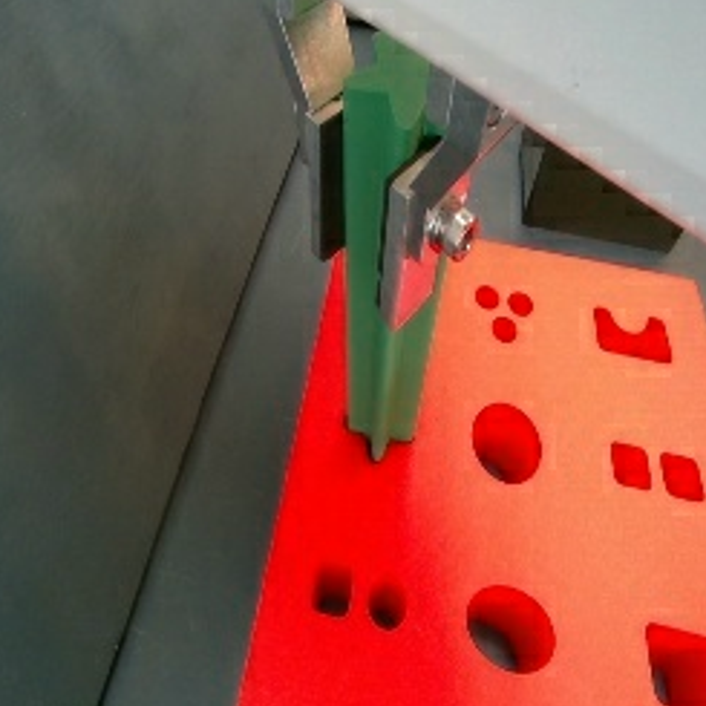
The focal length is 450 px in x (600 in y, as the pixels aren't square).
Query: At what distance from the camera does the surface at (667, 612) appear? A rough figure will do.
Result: About 20 cm.
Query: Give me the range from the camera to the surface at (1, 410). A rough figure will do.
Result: About 20 cm.
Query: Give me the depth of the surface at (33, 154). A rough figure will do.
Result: About 23 cm.
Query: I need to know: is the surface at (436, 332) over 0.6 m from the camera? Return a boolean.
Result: False
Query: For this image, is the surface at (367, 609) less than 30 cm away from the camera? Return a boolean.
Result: True
